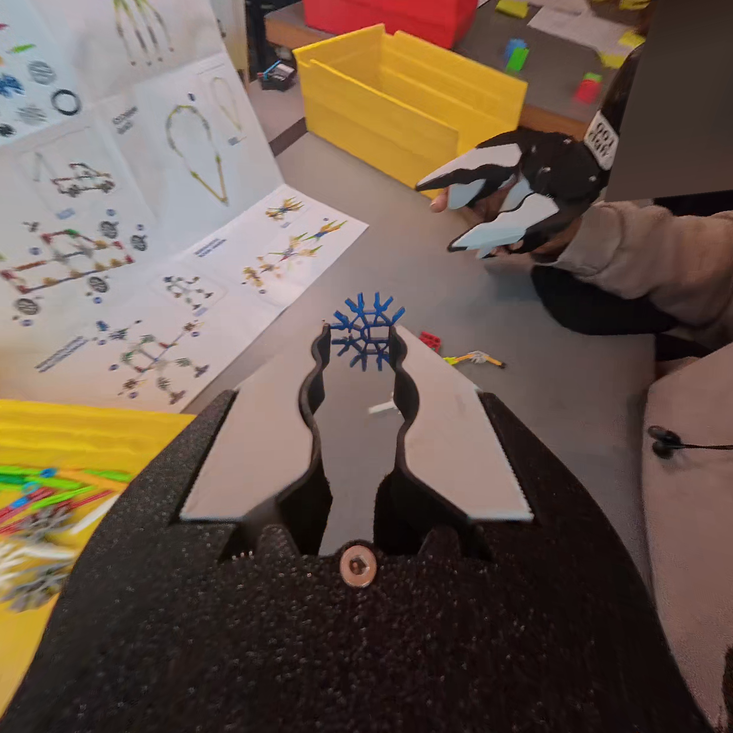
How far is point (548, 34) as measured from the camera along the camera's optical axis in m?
0.729

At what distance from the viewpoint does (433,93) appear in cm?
55.6

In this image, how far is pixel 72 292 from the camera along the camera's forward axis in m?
0.302

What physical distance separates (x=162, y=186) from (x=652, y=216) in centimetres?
51.1

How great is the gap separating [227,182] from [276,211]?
0.066m

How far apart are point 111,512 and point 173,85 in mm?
418

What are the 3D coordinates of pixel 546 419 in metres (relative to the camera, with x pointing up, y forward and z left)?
(-0.052, 0.326, -0.179)

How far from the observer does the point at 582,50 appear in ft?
2.305

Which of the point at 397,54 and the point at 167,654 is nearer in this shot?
the point at 167,654

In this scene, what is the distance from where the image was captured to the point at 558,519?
0.064 meters

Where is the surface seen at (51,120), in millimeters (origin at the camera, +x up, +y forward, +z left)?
(188, 242, 241)

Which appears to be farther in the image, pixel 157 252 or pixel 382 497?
pixel 157 252

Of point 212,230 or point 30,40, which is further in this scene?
point 212,230

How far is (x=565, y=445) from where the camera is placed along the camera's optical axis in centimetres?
31.3

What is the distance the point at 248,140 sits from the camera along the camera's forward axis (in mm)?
397

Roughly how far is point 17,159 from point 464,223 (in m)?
0.463

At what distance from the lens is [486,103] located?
20.59 inches
